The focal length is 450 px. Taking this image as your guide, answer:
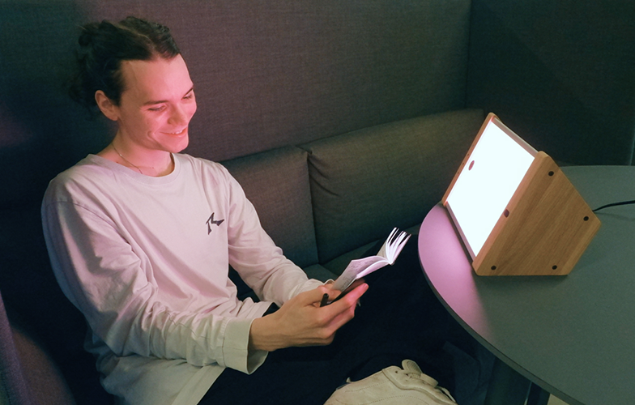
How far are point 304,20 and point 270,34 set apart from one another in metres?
0.16

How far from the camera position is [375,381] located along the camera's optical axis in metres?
0.85

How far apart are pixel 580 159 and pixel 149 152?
1.78m

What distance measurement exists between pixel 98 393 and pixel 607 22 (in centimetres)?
209

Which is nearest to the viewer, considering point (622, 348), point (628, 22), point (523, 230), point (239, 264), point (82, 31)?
point (622, 348)

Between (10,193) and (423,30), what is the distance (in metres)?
1.65

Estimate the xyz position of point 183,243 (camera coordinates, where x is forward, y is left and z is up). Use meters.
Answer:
(1.07, 0.32, -0.10)

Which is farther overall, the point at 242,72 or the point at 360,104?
the point at 360,104

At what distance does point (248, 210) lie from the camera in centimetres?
125

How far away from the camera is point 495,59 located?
2082mm

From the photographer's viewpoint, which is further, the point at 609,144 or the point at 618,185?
the point at 609,144

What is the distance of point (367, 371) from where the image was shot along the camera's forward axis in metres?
0.90

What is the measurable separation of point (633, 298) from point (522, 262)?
0.62ft

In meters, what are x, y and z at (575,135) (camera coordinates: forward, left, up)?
(1.92, -1.11, 0.29)

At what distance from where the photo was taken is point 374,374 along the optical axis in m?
0.87

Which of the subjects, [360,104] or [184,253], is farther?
[360,104]

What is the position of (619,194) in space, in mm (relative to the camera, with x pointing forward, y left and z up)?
(1217, -818, 21)

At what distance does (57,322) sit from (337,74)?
4.00 feet

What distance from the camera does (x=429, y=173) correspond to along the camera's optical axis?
181cm

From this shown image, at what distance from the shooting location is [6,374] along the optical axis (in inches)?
25.2

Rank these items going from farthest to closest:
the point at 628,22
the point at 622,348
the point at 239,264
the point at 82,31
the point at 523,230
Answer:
the point at 628,22 → the point at 239,264 → the point at 82,31 → the point at 523,230 → the point at 622,348

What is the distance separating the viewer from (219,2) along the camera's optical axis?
1.34 m

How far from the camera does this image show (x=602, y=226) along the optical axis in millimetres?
1048
